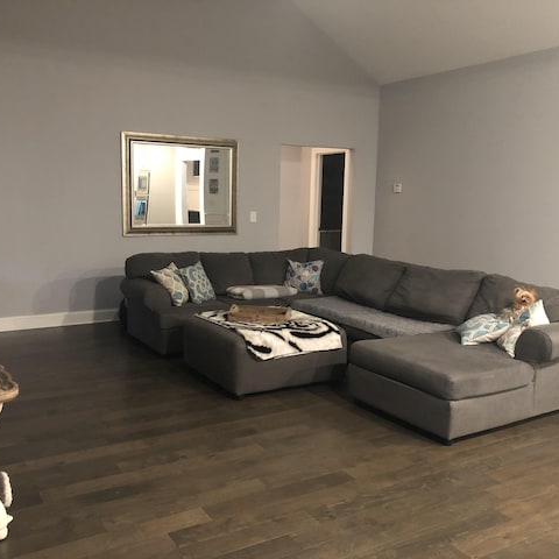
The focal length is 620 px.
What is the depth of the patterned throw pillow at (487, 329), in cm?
397.3
